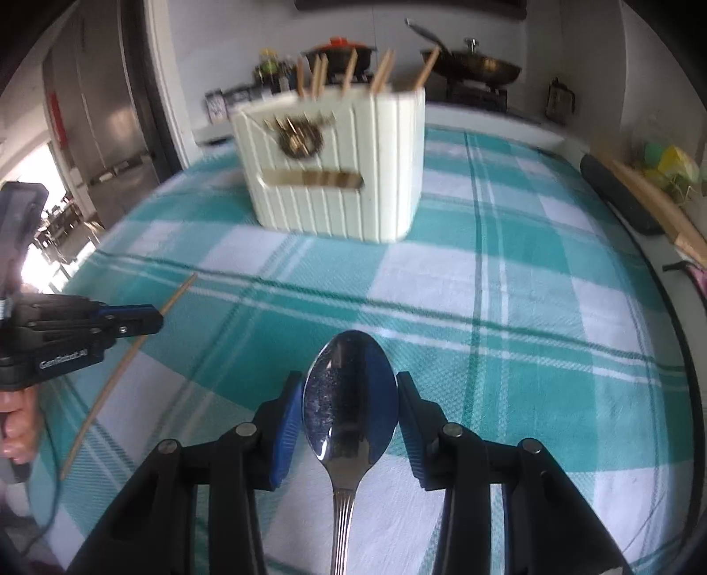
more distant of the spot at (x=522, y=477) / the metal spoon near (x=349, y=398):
the metal spoon near (x=349, y=398)
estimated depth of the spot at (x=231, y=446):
6.9 centimetres
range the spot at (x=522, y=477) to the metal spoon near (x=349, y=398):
7.3 centimetres
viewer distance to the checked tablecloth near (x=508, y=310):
17.6 centimetres
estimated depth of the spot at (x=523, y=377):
14.1 centimetres
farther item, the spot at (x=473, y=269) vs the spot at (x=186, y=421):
the spot at (x=473, y=269)
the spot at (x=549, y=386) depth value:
13.4 centimetres
